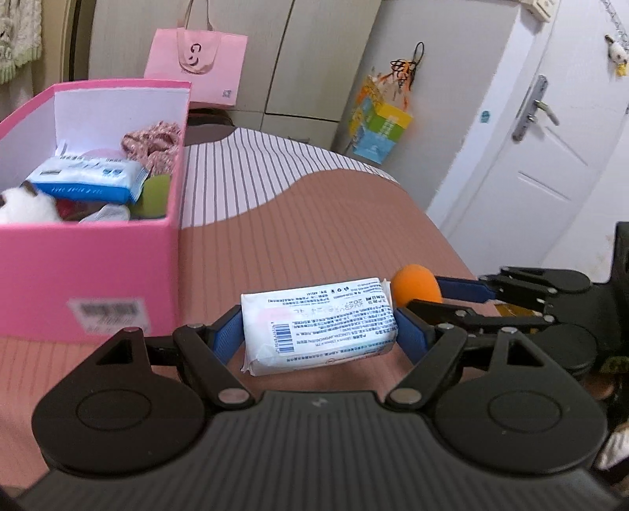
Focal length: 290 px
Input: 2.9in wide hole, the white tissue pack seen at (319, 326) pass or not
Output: Yes
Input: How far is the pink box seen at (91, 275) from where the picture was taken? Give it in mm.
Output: Roughly 114mm
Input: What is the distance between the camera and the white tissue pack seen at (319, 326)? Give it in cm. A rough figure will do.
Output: Roughly 14cm
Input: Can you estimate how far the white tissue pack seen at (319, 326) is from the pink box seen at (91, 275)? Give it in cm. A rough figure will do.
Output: Roughly 12cm
